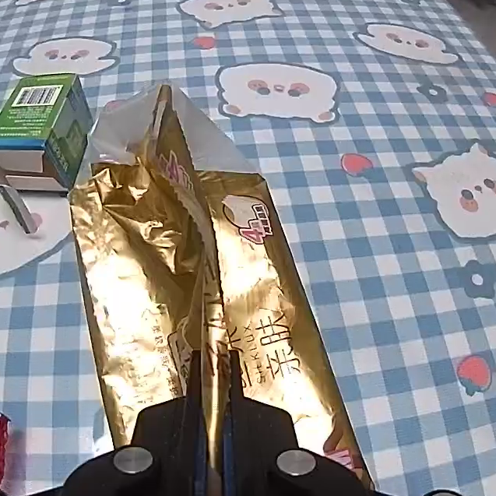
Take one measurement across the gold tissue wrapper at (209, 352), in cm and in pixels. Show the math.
Actual size ≈ 6.0 cm
Endpoints: (101, 390), (313, 317)
Size in the image = √((313 − 101)² + (390 − 317)²) = 224 px
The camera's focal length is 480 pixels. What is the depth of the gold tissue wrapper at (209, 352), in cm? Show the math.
Depth = focal length × actual size / size in the image = 480 × 6.0 / 224 = 12.9 cm
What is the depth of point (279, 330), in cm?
12.2
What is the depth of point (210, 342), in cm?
11.6
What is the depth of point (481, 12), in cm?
145.4
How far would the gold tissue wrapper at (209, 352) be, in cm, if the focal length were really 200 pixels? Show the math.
Depth = focal length × actual size / size in the image = 200 × 6.0 / 224 = 5.4 cm
